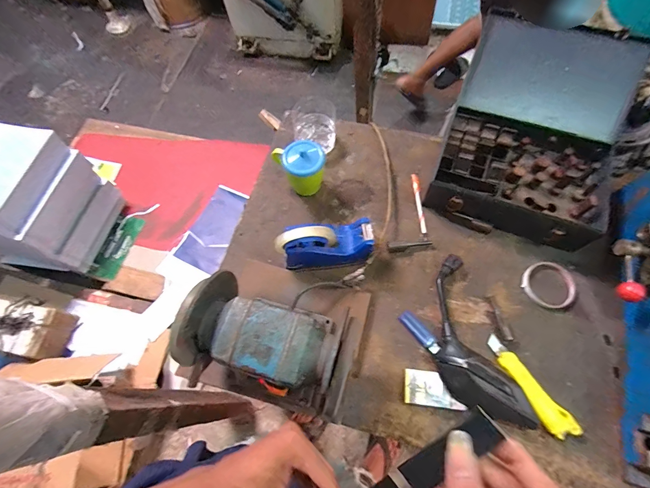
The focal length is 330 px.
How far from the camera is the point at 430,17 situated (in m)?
1.782

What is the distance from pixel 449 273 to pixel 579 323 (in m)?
0.227

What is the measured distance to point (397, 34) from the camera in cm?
186.0

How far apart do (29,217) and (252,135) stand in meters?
1.202

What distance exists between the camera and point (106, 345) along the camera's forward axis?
48.14 inches

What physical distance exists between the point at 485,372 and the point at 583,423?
7.07 inches

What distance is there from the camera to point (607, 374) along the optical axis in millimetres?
527

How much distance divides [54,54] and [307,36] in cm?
151.7

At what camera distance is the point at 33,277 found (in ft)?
4.580

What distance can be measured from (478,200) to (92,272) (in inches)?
57.50

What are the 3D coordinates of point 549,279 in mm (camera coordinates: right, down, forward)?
(401, 63, 582)

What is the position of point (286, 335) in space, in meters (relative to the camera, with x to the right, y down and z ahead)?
(-0.047, 0.111, 0.398)

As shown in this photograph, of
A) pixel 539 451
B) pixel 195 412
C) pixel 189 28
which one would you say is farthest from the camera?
pixel 189 28

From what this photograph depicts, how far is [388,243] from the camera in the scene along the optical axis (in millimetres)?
612

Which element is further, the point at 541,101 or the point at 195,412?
the point at 195,412

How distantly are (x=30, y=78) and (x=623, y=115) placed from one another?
2.770 metres

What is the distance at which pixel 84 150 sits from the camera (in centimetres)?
150.0

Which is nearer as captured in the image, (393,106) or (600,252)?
(600,252)

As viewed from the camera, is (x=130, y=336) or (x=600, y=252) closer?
(x=600, y=252)

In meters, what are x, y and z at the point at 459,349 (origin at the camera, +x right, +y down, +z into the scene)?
(0.211, 0.165, 0.511)

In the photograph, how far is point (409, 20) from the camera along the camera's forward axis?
5.878ft

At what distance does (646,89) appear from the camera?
609 millimetres

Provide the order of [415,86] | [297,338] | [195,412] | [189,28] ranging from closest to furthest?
[297,338] → [195,412] → [415,86] → [189,28]
